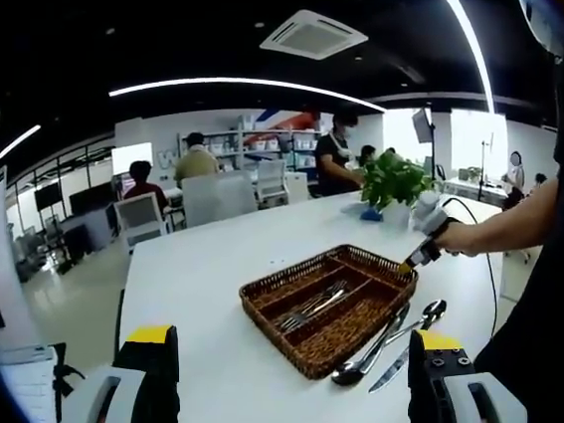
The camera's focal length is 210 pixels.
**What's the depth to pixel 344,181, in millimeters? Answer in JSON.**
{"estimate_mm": 1574}

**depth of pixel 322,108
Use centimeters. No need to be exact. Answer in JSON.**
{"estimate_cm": 503}

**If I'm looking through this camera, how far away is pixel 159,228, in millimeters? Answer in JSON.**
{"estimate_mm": 1661}

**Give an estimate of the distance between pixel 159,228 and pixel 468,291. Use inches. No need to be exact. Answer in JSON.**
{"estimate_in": 81}

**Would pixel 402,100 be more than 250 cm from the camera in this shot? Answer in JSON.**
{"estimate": true}

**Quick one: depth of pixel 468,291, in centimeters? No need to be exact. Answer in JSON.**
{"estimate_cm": 36}

